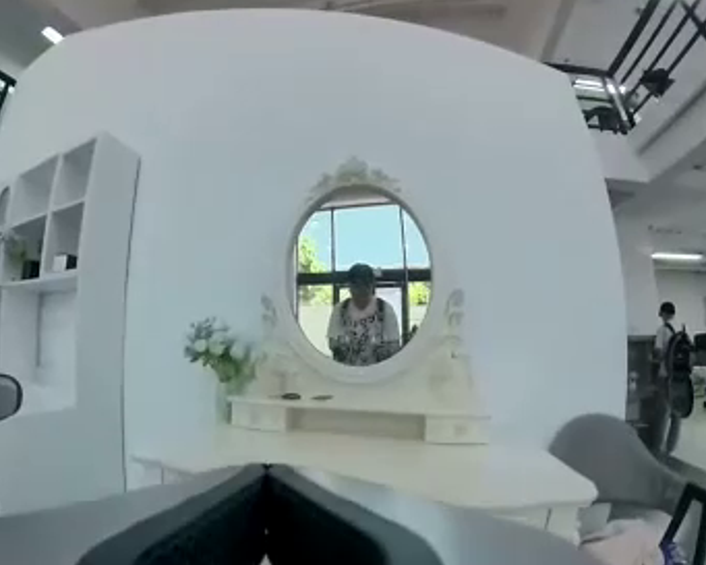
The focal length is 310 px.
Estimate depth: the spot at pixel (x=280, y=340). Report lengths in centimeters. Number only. 96.8
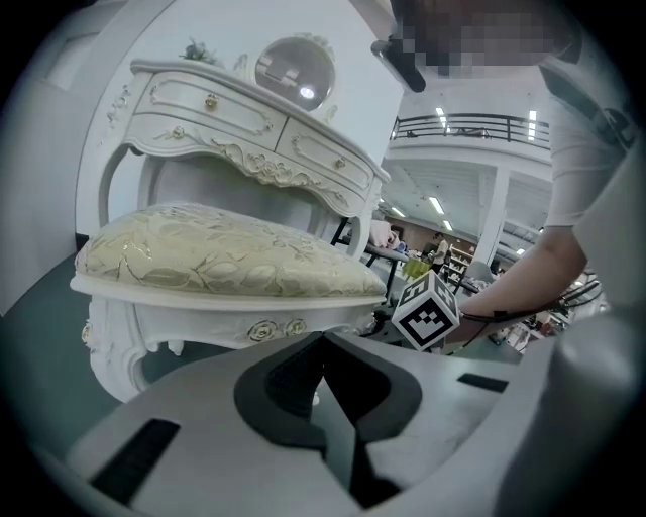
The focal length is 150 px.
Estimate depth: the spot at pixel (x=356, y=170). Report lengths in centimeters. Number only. 50.2
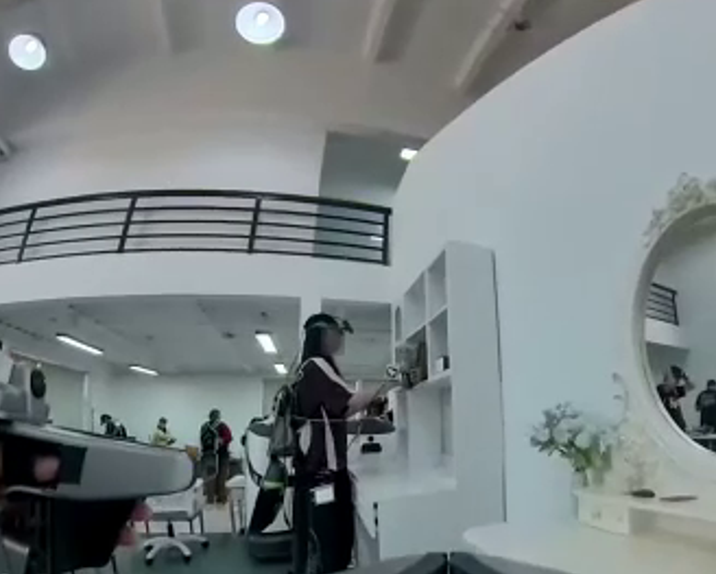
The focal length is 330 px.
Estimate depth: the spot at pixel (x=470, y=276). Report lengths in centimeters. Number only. 151.7
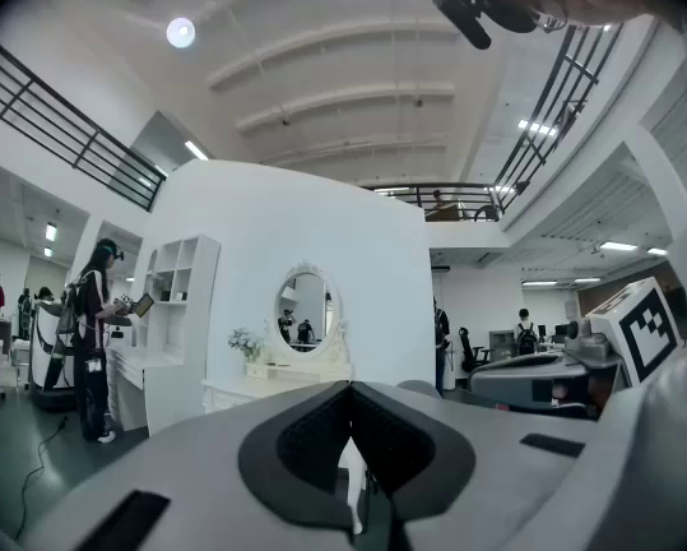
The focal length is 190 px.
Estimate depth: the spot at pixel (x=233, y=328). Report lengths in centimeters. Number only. 144.8
